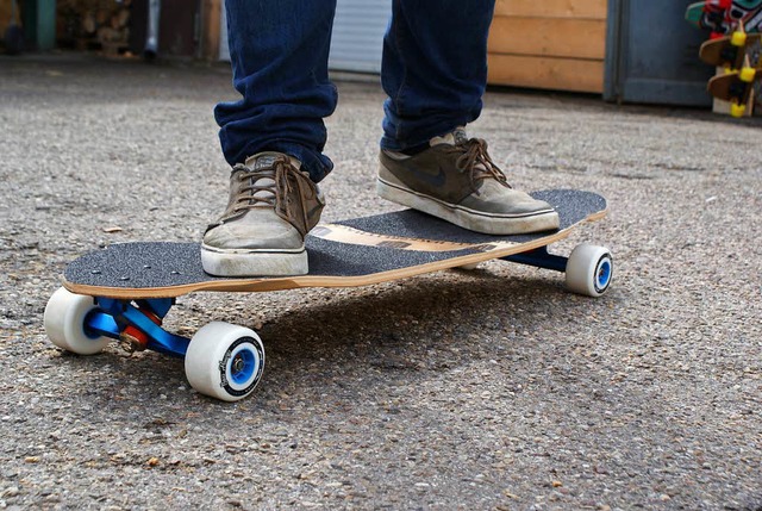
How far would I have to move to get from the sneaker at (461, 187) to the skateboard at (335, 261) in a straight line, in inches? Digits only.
12.9
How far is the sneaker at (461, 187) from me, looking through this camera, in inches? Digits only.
96.1
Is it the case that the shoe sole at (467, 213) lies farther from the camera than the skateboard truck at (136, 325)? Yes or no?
yes
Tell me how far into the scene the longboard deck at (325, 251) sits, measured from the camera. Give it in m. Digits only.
2.255
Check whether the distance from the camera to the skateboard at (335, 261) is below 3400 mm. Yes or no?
yes
